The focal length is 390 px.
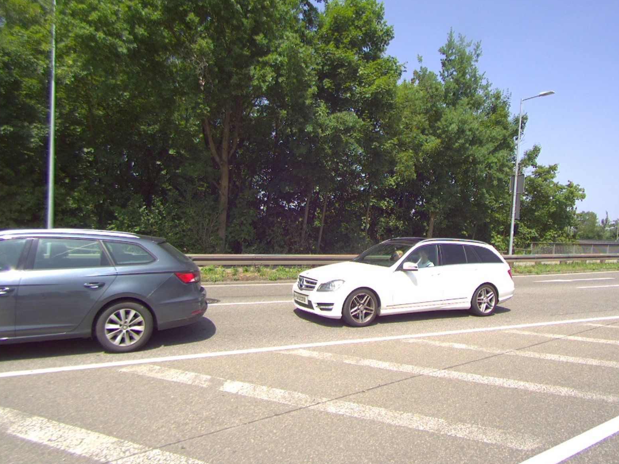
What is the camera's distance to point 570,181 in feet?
77.4

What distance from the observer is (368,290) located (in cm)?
658

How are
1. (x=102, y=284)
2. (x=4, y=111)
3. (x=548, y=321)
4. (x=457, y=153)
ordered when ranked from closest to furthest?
(x=102, y=284) < (x=548, y=321) < (x=4, y=111) < (x=457, y=153)

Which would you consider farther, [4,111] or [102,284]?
[4,111]

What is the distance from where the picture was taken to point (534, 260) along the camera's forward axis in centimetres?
1828

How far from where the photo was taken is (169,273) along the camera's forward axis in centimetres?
505

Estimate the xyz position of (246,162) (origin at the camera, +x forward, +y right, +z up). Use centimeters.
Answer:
(1995, -320, 341)

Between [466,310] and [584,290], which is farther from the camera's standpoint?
[584,290]

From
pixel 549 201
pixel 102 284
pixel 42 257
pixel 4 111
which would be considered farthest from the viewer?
pixel 549 201

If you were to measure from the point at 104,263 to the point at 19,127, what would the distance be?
1092 centimetres

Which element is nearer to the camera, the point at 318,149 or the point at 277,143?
the point at 318,149

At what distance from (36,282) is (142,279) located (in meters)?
1.09

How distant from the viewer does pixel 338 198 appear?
29336 mm

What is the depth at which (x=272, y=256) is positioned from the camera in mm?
12736

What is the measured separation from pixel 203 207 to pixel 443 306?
1039 centimetres

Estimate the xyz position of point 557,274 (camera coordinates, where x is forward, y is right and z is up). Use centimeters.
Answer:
(1558, 995, -163)

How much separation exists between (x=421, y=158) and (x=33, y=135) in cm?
1643

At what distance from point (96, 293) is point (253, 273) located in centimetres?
753

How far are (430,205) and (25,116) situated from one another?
55.2 ft

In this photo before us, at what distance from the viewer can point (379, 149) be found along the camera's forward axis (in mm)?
14859

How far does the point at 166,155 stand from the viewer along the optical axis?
18542mm

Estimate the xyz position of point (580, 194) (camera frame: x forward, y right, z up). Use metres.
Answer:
(23.85, 16.71, 2.21)

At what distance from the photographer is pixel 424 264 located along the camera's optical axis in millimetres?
7041
